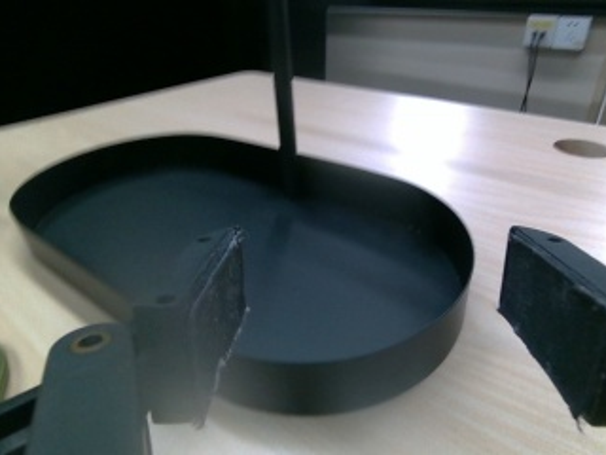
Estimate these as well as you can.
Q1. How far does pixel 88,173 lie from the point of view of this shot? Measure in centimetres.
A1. 32.8 centimetres

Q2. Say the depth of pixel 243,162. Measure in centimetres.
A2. 32.6 centimetres

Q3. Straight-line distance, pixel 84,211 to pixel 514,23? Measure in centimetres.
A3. 137.9 centimetres

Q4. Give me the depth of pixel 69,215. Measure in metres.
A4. 0.301 metres

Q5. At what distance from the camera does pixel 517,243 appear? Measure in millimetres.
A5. 87 millimetres

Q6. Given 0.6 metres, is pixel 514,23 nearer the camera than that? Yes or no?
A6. No

